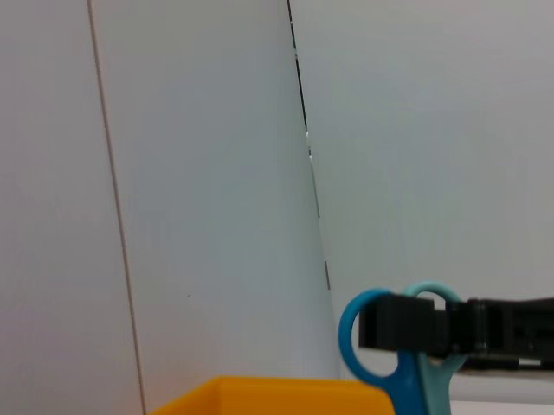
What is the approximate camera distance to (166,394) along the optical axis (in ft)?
1.596

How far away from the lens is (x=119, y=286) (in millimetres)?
455

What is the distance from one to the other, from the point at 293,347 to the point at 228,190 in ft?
0.773

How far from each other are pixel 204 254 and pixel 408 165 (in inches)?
13.37

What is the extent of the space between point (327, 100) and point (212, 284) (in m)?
0.368

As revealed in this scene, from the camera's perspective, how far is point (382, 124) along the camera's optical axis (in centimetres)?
76.0

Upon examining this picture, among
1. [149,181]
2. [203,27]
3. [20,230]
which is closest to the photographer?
[20,230]

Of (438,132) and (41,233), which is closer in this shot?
(41,233)

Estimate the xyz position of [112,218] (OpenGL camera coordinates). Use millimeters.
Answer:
(-138, -8, -458)

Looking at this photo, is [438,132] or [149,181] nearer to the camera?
[149,181]

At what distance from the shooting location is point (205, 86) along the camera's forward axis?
60.6 centimetres

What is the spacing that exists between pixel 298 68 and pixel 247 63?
0.487 feet

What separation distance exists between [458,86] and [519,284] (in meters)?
0.271

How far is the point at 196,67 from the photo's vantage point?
596 millimetres

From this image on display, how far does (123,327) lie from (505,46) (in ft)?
1.869

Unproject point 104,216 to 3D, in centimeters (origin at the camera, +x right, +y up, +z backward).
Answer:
(-14.2, -0.6, -45.0)

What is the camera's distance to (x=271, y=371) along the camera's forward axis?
0.646m

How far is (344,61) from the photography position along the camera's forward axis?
781 millimetres

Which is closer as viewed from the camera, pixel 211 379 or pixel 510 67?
pixel 211 379

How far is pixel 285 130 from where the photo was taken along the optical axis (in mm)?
765

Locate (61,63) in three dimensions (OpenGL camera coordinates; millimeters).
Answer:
(-171, 119, -434)

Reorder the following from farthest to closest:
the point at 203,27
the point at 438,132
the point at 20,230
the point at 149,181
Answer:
the point at 438,132 → the point at 203,27 → the point at 149,181 → the point at 20,230

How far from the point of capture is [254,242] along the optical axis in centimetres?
65.0
